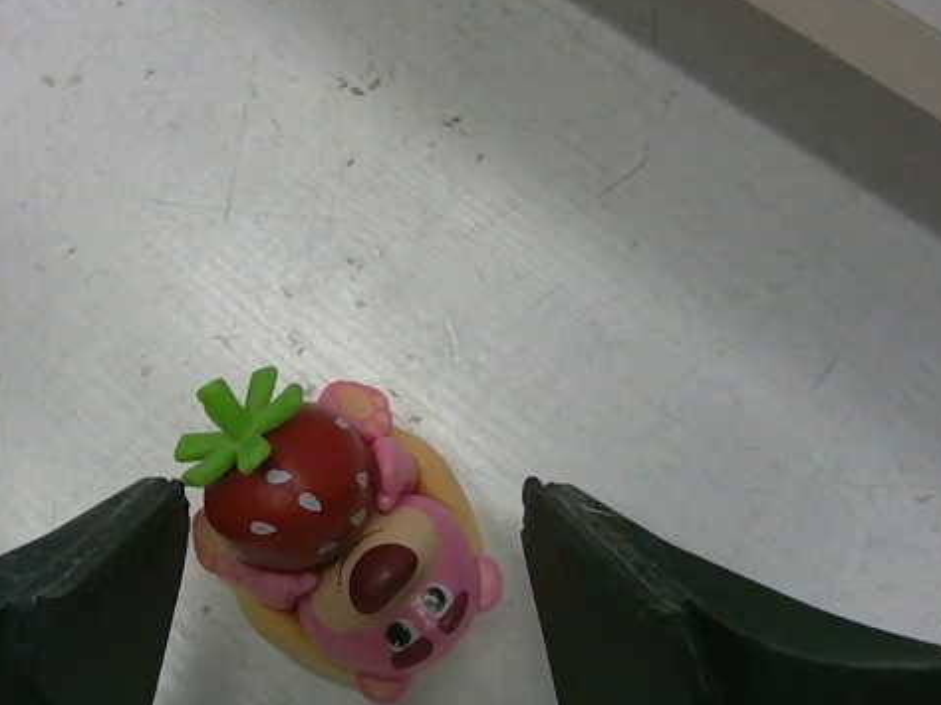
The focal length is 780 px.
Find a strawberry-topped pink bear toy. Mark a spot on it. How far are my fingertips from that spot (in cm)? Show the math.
Where the fingertips would meet: pixel (344, 469), depth ≈ 14.9 cm
Strawberry-topped pink bear toy: pixel (336, 543), depth ≈ 13.2 cm
Ahead = object depth - fingertip depth = 13.2 - 14.9 = -1.7 cm
Right of the fingertips ≈ -0.1 cm
Down from the fingertips ≈ 1.0 cm
Total distance = √(ahead² + right² + down²) = √((-1.7)² + (-0.1)² + 1.0²) = 2.0 cm
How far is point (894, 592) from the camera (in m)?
0.175
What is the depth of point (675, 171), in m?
0.198
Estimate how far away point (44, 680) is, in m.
0.086
